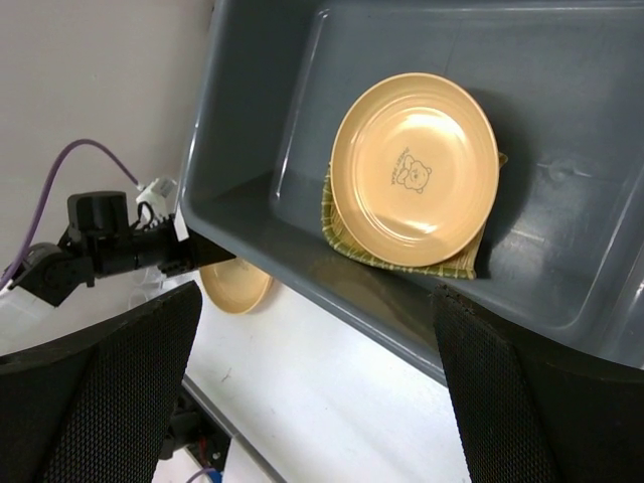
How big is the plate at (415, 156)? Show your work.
Real span ≈ 19.3 cm
Edge pixels: (415, 73), (415, 266)
Span in pixels = 266 - 73 = 193 px
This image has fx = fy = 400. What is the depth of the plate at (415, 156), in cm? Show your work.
Distance = focal length · real span / span in pixels = 400 · 19.3 / 193 = 40.0 cm
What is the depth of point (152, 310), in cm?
11.0
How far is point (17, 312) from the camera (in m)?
0.469
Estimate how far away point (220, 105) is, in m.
0.513
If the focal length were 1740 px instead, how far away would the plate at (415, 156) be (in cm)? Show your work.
Distance = focal length · real span / span in pixels = 1740 · 19.3 / 193 = 174.0 cm
